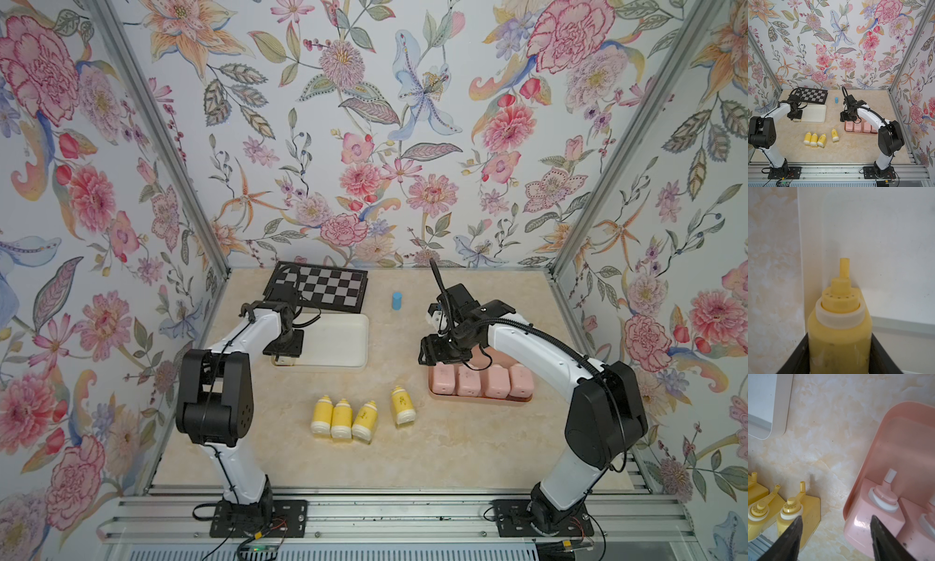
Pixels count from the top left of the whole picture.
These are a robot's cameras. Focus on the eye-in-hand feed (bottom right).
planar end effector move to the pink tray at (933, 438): right by 13.8 centimetres, up by 5.1 centimetres
